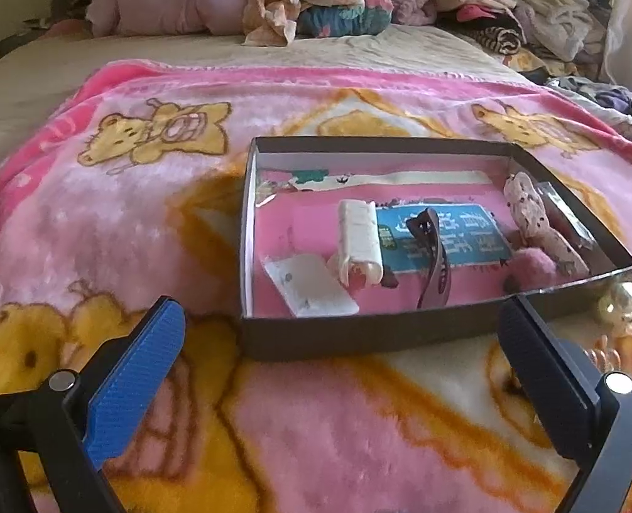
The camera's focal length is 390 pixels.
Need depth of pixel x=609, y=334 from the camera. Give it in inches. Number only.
9.1
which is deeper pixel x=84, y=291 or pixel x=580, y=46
pixel x=580, y=46
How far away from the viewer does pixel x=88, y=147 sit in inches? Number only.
16.7
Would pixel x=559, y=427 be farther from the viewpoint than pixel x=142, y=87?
nope
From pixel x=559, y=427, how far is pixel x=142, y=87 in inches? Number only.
27.2
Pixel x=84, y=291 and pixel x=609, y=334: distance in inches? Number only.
15.4
